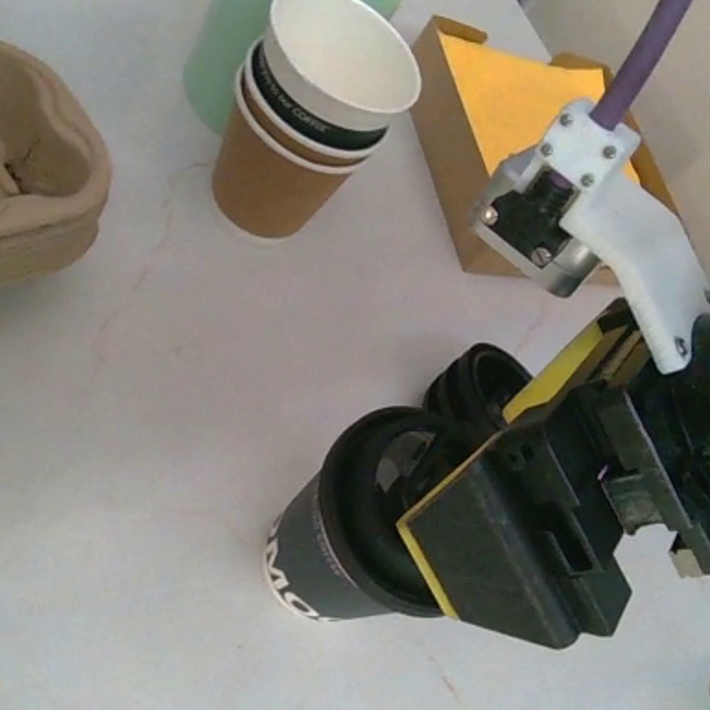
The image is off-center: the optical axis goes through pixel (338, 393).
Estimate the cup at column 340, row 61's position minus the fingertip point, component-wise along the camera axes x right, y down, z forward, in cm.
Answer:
(-0.1, -21.0, 28.8)
